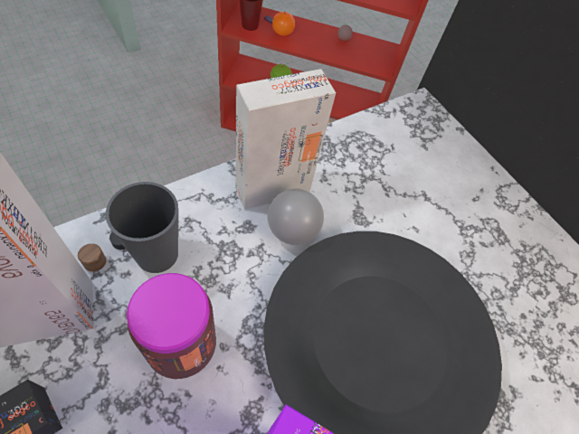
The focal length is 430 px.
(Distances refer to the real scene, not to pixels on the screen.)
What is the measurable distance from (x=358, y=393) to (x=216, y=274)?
0.200 metres

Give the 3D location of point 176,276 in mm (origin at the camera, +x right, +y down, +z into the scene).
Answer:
(-98, 52, 378)

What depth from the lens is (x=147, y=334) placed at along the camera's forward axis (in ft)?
1.147

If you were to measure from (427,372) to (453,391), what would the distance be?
0.031 m

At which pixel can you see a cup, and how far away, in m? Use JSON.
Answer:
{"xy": [146, 220], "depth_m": 0.482}

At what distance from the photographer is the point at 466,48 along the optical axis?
0.609m

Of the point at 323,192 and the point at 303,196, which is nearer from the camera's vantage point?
the point at 303,196

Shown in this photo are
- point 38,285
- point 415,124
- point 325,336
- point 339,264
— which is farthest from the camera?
point 415,124

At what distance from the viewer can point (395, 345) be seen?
47.5 cm

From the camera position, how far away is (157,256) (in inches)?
17.66

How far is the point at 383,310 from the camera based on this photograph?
49.4 cm

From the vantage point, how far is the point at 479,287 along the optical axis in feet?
1.730

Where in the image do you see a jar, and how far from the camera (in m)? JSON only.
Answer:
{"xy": [173, 325], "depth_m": 0.356}

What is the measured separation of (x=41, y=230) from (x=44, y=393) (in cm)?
17.3

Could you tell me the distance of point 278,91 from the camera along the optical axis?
41.7 cm

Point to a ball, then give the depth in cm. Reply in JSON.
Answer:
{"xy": [295, 216], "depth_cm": 47.8}

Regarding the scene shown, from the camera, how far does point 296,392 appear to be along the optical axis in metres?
0.429

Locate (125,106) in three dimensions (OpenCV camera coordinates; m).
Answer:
(-0.593, -0.400, 1.567)

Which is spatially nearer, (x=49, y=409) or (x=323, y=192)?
(x=49, y=409)

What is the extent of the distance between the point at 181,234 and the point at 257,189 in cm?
10.6

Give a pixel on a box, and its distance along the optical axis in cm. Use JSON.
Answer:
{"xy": [280, 134], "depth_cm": 44.7}
